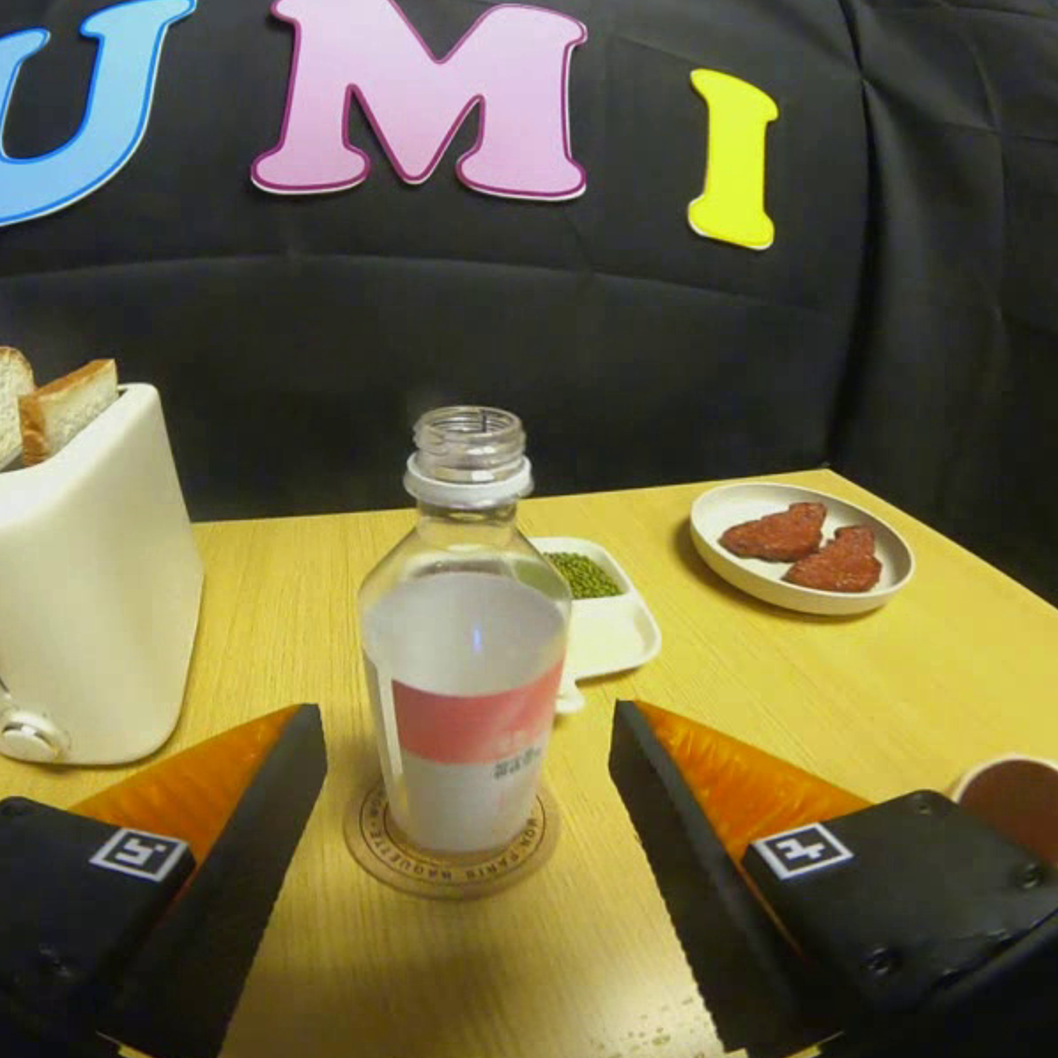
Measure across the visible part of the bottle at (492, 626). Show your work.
True span ≈ 5.1 cm
Edge pixels: (364, 640), (566, 619)
Span in the image = √((566 − 364)² + (640 − 619)²) = 203 px
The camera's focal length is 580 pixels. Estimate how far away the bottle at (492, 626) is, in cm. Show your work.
Depth = focal length × true span / span in the image = 580 × 5.1 / 203 = 14.6 cm
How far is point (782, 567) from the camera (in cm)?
42.1
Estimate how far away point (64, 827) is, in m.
0.060
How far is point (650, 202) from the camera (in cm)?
60.4
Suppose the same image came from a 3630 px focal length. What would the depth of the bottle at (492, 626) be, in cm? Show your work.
Depth = focal length × true span / span in the image = 3630 × 5.1 / 203 = 91.2 cm
